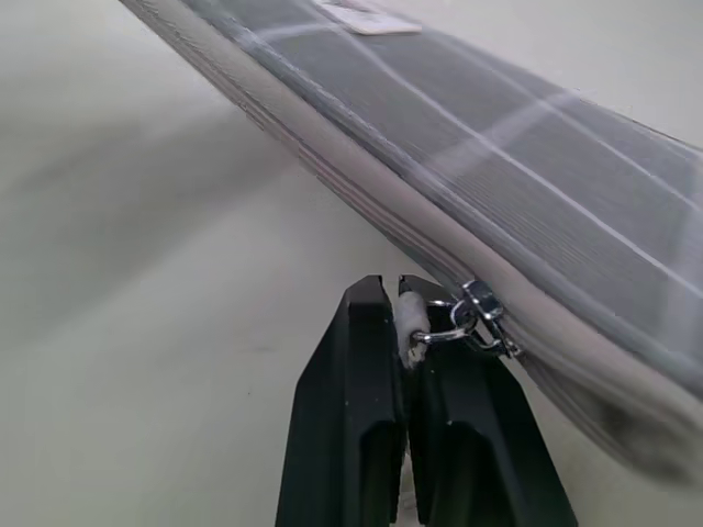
lens-to-spot at pixel (270, 118) distance = 8.4 centimetres
distance from camera to the spot at pixel (395, 356) = 6.6 centimetres
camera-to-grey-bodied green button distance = no grey-bodied green button in view
